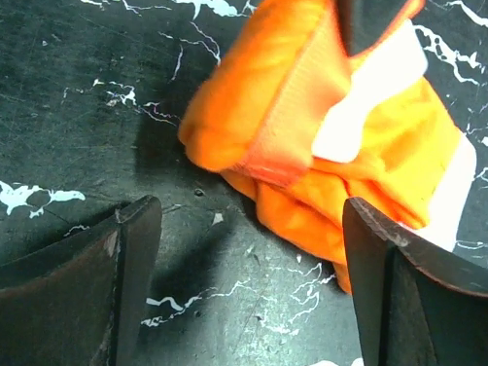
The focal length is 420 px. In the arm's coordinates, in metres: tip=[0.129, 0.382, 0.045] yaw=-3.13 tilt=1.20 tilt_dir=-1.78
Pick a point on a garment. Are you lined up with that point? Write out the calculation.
Garment: pixel (317, 122)
Going straight down, the gripper lands at: (216, 215)
Offset right in the picture ≈ 0.012 m
Offset up in the picture ≈ 0.025 m
Picture right, in the arm's axes = (cos(yaw), sin(yaw)) = (cos(-3.13), sin(-3.13)) = (-1.000, -0.012)
Picture up, in the arm's axes = (-sin(yaw), cos(yaw)) = (0.012, -1.000)
Move = offset right × picture right + offset up × picture up = 0.012 × (-1.000, -0.012) + 0.025 × (0.012, -1.000) = (-0.012, -0.025) m
New position = tip + move = (0.129, 0.382) + (-0.012, -0.025) = (0.117, 0.357) m
Length of the move = √((-0.012)² + (-0.025)²) = 0.028 m
Lined up (within 0.02 m)? 0.028 ≥ 0.02, so no
